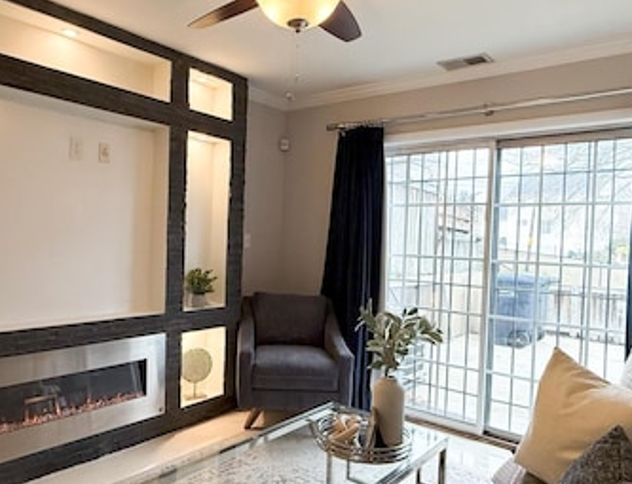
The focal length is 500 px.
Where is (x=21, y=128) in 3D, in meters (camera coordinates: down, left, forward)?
(-0.64, 1.67, 2.70)

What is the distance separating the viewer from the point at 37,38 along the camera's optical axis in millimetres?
2810

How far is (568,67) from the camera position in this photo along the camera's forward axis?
3316 mm

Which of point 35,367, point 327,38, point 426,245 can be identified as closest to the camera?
point 35,367

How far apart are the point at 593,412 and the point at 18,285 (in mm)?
2819

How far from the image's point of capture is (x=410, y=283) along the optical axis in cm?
405

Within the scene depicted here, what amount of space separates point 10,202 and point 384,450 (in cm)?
235

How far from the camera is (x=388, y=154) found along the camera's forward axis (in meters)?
4.13

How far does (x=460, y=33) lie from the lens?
9.96 feet

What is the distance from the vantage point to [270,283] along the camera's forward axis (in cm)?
450

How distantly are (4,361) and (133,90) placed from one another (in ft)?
6.24

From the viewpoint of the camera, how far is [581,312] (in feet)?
11.1

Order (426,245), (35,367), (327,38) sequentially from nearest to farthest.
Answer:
(35,367) < (327,38) < (426,245)

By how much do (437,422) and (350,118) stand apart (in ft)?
8.25

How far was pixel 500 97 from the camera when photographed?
11.6ft

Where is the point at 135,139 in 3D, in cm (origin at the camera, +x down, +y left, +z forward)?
(-70, 124, 332)

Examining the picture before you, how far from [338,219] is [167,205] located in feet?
4.65

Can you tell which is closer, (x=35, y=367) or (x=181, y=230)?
(x=35, y=367)

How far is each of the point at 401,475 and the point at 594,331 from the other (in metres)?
2.02

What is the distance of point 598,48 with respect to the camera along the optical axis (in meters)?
3.17

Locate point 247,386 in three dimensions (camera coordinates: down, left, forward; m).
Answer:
(0.99, 0.48, 3.37)

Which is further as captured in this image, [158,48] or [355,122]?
[355,122]

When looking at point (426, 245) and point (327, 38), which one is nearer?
point (327, 38)
